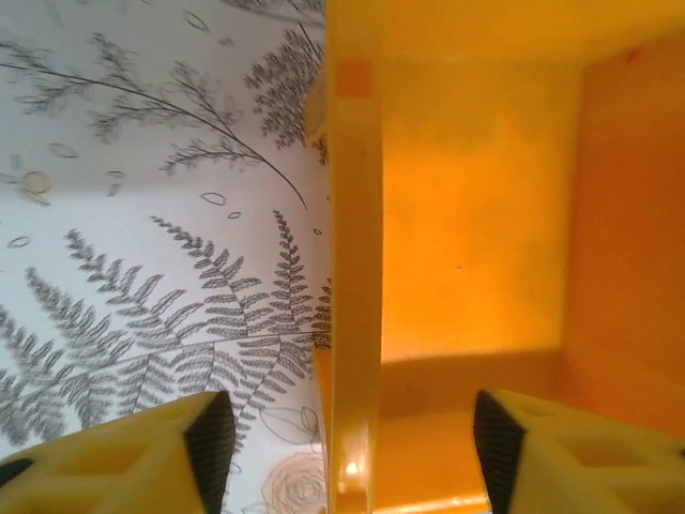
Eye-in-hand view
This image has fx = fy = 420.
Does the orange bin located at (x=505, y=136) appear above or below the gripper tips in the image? above
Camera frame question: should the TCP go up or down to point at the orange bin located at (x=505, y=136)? up
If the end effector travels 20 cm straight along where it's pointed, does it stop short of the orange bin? no
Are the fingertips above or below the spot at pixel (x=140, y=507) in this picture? above
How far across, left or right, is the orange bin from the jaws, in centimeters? 6.0 cm to the right
